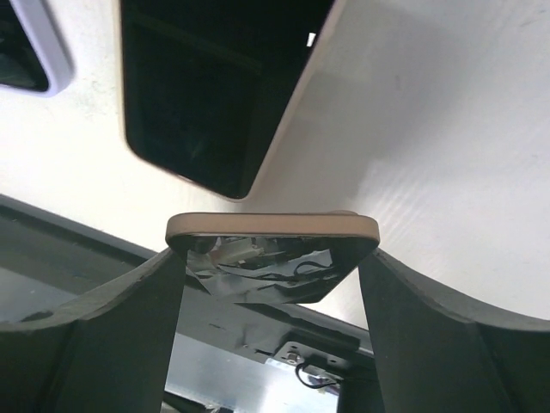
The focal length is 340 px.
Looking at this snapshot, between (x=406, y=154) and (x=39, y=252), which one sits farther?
(x=39, y=252)

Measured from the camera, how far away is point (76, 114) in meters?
0.181

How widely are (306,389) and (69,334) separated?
1.446 ft

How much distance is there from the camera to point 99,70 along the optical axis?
0.156m

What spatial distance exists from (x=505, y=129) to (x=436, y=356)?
0.096m

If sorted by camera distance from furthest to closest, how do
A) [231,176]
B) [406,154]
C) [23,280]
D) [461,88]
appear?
[23,280] > [231,176] > [406,154] > [461,88]

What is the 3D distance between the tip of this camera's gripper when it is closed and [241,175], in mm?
42

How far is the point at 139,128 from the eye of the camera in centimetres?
16.2

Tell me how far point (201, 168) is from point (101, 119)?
63 millimetres

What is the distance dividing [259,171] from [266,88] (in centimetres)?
4.4

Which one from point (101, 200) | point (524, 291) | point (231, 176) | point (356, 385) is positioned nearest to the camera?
point (231, 176)

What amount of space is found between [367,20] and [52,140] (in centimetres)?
19.2

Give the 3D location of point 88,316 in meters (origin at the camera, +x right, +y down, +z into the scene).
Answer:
(-0.041, 0.023, 0.073)

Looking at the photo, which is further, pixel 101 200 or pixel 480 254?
pixel 101 200

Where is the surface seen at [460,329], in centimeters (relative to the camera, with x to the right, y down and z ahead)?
(3.7, 2.4, 6.6)

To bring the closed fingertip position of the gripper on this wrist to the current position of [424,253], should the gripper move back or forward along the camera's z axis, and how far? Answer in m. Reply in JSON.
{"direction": "forward", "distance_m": 0.041}

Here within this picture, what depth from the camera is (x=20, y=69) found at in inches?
6.00

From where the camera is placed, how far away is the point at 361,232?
111mm

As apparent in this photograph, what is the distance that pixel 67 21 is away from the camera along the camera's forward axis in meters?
0.142

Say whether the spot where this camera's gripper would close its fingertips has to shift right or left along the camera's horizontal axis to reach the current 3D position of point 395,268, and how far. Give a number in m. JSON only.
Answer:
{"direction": "right", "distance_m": 0.040}

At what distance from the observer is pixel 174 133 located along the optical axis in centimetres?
15.9

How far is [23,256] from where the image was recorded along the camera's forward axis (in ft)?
1.151

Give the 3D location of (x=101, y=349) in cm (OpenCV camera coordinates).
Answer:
(-3.9, 3.1, 7.4)

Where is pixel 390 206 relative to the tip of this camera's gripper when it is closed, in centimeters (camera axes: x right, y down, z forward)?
(6.0, -2.0, 2.2)

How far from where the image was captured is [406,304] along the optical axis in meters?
0.093

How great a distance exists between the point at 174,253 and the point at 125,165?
0.333 feet

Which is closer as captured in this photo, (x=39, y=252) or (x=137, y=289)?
(x=137, y=289)
